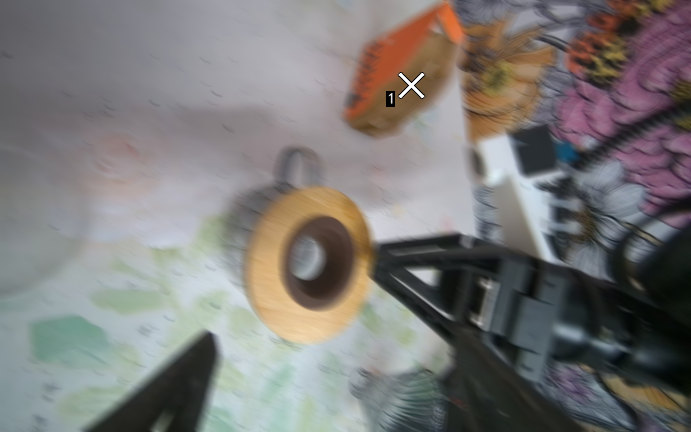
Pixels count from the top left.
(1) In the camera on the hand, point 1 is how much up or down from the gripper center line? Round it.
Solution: up 8 centimetres
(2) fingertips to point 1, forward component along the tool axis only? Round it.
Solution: 27 centimetres
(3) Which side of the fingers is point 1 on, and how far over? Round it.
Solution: right 9 centimetres
